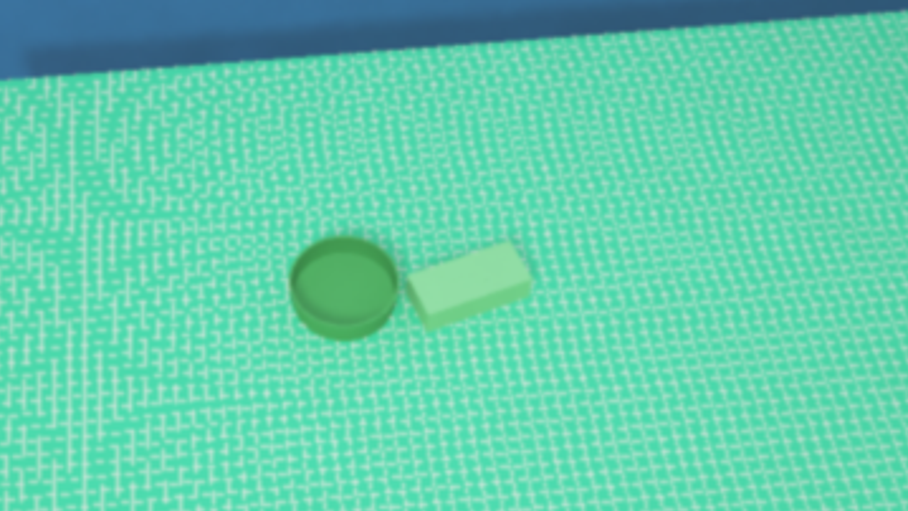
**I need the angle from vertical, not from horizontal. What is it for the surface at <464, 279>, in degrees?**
90°

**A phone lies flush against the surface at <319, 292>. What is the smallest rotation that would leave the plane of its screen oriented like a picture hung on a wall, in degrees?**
90°

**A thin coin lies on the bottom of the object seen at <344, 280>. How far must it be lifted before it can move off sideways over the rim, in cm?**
1.8 cm

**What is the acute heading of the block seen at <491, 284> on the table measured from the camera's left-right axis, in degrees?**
25°

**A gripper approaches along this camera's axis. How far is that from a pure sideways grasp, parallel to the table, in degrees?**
54°

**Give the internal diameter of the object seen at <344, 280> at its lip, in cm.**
8.0 cm

